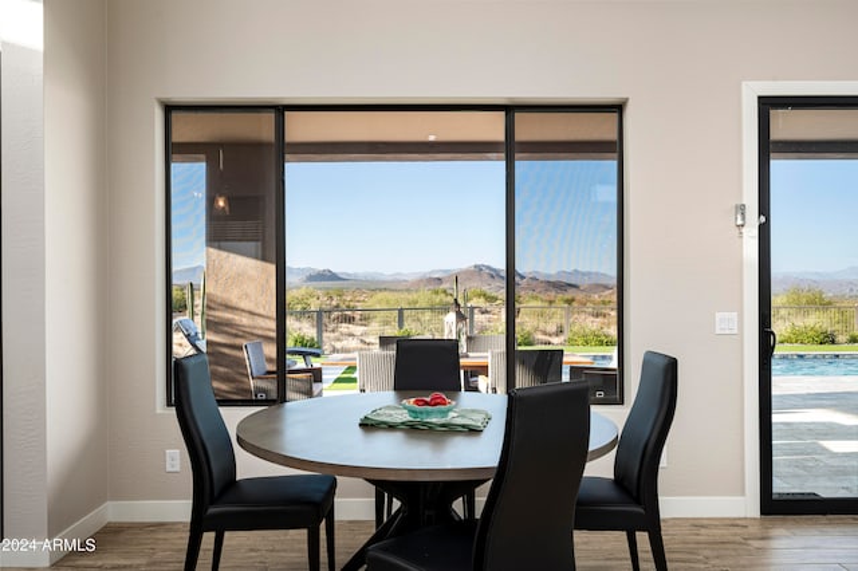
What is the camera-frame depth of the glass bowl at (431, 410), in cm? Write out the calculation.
Edges: (401, 405), (455, 406)
True size parallel to the image plane: about 19.9 cm
Size in pixels = sqrt((455 - 401)^2 + (406 - 405)^2) = 54 px
Focal length: about 650 px
Distance from the camera = focal length * true size / size in pixels = 650 * 19.9 / 54 = 239.5 cm
